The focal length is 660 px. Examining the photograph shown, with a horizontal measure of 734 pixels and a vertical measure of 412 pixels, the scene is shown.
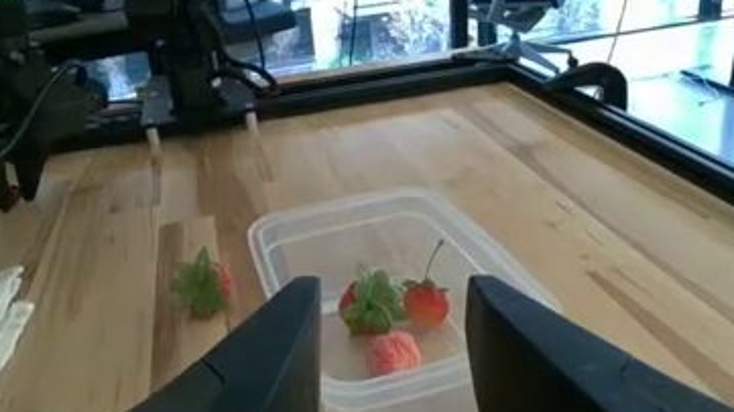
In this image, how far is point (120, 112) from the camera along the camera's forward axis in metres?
0.744

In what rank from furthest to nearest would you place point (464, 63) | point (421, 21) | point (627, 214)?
point (421, 21) > point (464, 63) > point (627, 214)

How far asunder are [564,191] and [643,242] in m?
0.091

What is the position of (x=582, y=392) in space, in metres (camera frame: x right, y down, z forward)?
(0.021, 0.019, 0.067)

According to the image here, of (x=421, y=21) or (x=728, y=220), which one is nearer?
(x=728, y=220)

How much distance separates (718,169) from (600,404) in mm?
510

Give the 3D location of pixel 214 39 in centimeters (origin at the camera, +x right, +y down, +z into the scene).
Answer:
(-16.5, -18.0, 70.3)

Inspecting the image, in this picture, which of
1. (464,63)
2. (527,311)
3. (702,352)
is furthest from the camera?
(464,63)

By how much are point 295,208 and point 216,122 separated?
237 mm

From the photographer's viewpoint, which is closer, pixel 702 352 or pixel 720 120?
pixel 702 352

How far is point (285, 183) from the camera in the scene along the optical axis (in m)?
0.588

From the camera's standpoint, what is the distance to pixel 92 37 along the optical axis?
1.030 meters

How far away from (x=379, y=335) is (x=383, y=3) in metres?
3.140

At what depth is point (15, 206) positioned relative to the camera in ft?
1.926

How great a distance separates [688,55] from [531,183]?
11.268ft

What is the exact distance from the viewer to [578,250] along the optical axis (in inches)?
17.91

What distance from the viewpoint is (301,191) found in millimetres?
573

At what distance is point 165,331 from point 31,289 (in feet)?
0.411

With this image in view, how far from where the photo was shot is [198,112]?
0.721m

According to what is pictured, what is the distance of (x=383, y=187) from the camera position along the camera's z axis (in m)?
0.570

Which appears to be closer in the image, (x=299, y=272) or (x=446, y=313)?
(x=446, y=313)

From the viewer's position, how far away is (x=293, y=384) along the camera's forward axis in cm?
7.6

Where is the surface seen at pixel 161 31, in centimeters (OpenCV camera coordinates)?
(-21.6, -18.4, 68.1)
